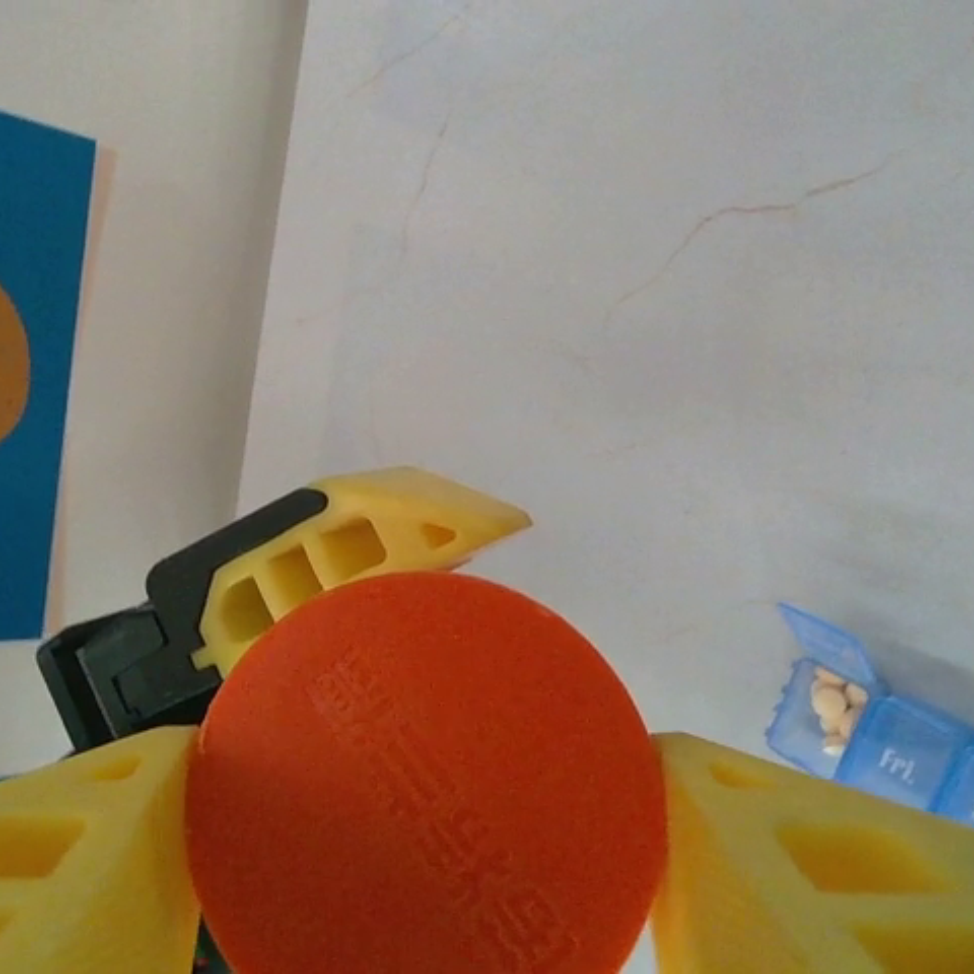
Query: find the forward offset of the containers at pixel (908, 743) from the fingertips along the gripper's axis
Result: Approximately 125 millimeters.
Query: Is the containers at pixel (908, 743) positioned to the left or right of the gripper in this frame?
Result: Pretty sure it's right.
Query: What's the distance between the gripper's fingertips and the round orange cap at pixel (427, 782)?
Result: 17 millimeters from the fingertips.
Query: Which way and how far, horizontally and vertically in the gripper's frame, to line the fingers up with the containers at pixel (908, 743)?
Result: It's 157 millimeters to the right and 118 millimeters down.
